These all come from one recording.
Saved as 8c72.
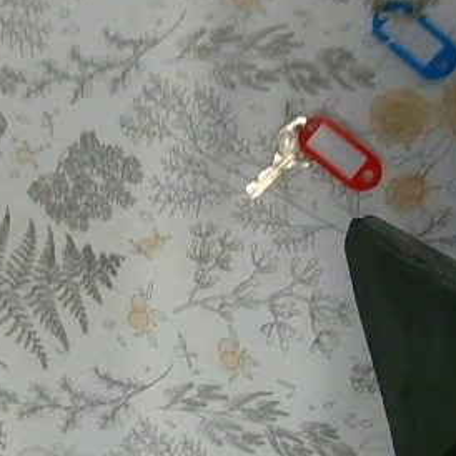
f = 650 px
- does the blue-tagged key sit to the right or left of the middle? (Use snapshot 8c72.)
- right
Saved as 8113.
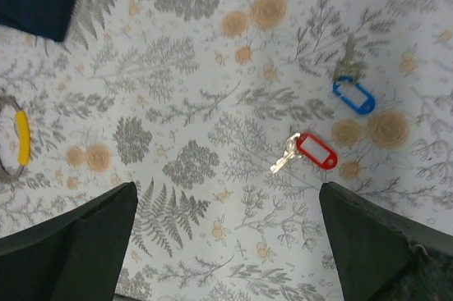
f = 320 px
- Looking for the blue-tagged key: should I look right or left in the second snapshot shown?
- right
